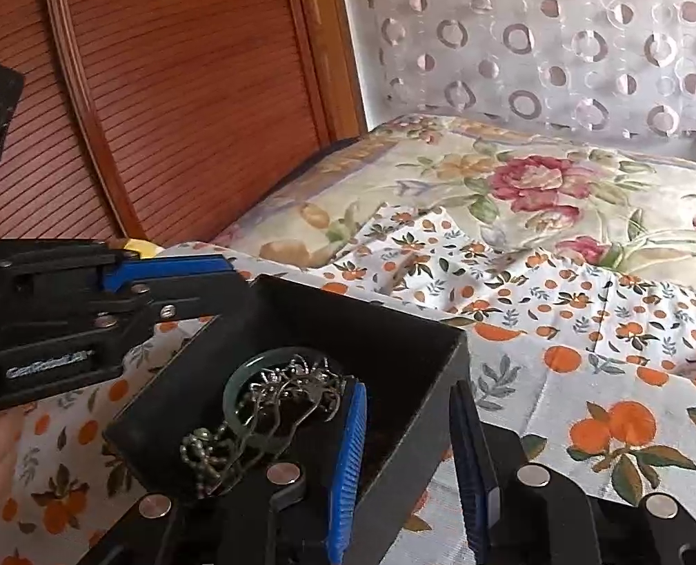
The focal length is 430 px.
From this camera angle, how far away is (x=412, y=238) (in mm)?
822

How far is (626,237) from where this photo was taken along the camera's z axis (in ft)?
2.282

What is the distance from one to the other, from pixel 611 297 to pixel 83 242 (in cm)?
68.1

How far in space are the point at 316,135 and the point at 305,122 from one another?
2.78 inches

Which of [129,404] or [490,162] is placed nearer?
[129,404]

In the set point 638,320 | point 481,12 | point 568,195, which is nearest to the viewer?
point 638,320

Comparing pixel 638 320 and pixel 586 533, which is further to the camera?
pixel 638 320

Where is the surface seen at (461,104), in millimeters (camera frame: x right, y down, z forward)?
(548, -901, 1948)

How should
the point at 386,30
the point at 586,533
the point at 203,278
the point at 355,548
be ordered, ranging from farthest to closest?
the point at 386,30 → the point at 203,278 → the point at 355,548 → the point at 586,533

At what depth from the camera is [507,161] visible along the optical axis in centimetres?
106.2

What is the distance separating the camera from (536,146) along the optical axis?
1.099 meters

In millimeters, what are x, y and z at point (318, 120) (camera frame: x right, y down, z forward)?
(-106, -520, 1305)

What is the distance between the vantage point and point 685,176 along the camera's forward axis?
0.806 m

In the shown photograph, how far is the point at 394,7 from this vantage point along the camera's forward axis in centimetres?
181.1

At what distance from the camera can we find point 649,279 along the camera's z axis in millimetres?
589

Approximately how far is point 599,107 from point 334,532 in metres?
2.016

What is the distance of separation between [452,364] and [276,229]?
2.451 ft

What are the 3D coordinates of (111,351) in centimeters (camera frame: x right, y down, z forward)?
(-7.4, 2.0, 11.5)

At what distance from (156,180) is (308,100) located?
57.0 cm

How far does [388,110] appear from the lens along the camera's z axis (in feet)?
7.246

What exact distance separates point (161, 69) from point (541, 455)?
1028mm

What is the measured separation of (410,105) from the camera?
2117 mm

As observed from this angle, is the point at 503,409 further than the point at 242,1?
No
